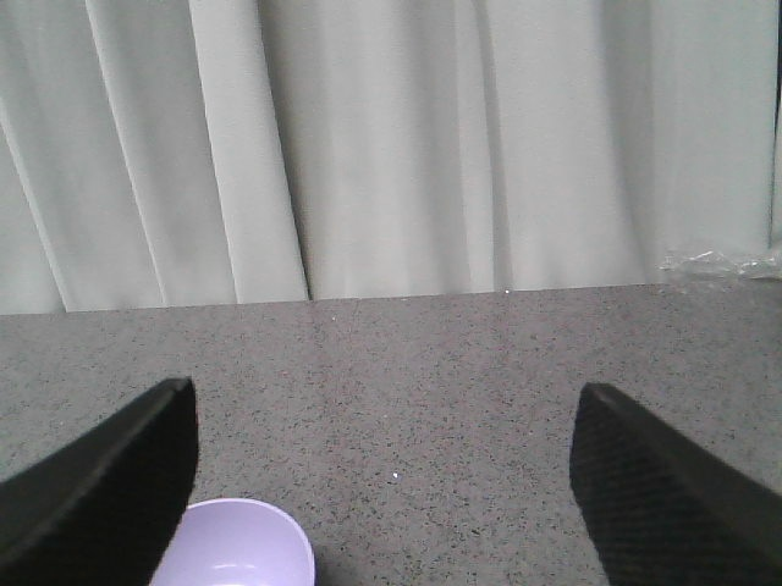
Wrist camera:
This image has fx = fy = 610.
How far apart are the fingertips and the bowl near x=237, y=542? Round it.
0.33 meters.

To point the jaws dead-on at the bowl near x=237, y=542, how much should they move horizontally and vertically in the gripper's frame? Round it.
Left 0.10 meters and down 0.24 meters.

